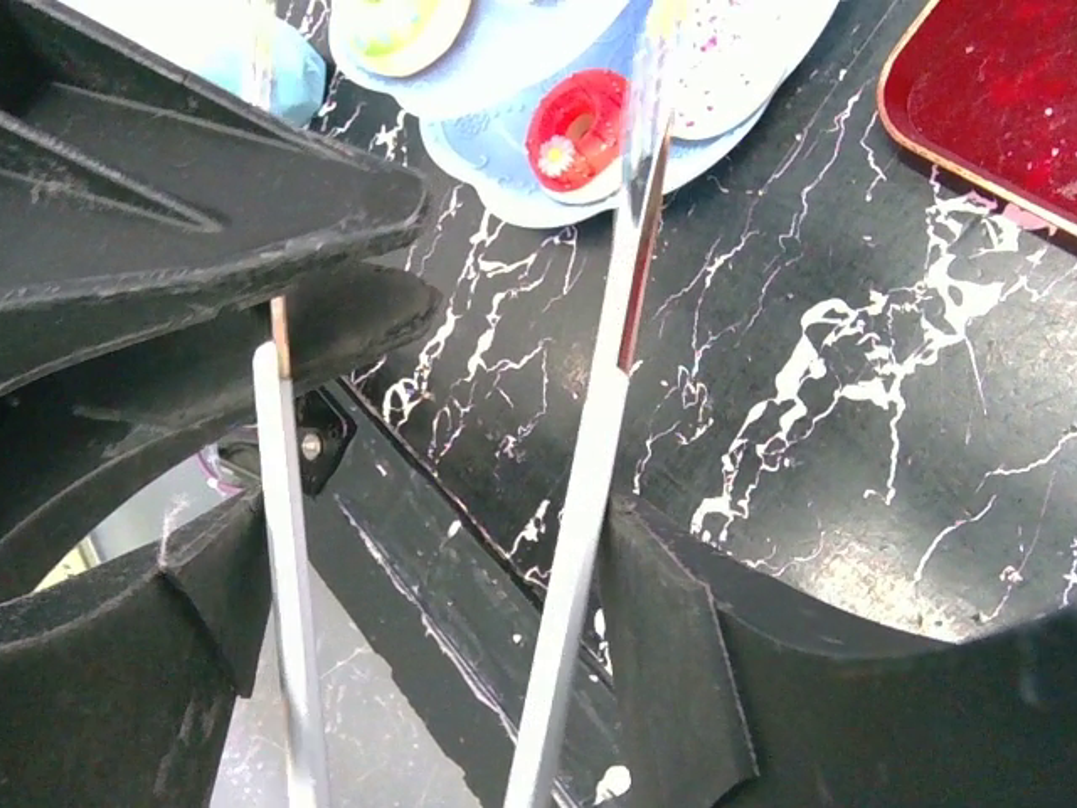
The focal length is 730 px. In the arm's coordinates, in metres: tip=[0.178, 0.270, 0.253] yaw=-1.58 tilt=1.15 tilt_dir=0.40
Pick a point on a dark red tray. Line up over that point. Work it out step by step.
Dark red tray: pixel (1029, 105)
Where the gripper would land: (799, 496)
Gap right in the image ≈ 0.096 m
Gap up in the image ≈ 0.149 m
Image right, in the arm's axes = (cos(yaw), sin(yaw)) = (cos(-1.58), sin(-1.58)) = (-0.009, -1.000)
Image up, in the arm's axes = (-sin(yaw), cos(yaw)) = (1.000, -0.009)
Move = gap right · image right + gap up · image up = 0.096 · (-0.009, -1.000) + 0.149 · (1.000, -0.009) = (0.148, -0.097) m
Goal = tip + move = (0.178, 0.270) + (0.148, -0.097) = (0.326, 0.173) m
Distance to move = √(0.148² + (-0.097)²) = 0.177 m
Already lined up (within 0.02 m)? 0.177 ≥ 0.02, so no
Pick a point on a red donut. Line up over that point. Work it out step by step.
Red donut: pixel (578, 130)
Where the gripper would land: (799, 496)
Gap right in the image ≈ -0.082 m
Gap up in the image ≈ 0.183 m
Image right, in the arm's axes = (cos(yaw), sin(yaw)) = (cos(-1.58), sin(-1.58)) = (-0.009, -1.000)
Image up, in the arm's axes = (-sin(yaw), cos(yaw)) = (1.000, -0.009)
Move = gap right · image right + gap up · image up = -0.082 · (-0.009, -1.000) + 0.183 · (1.000, -0.009) = (0.184, 0.080) m
Goal = tip + move = (0.178, 0.270) + (0.184, 0.080) = (0.362, 0.350) m
Distance to move = √(0.184² + 0.080²) = 0.201 m
Already lined up (within 0.02 m)? 0.201 ≥ 0.02, so no
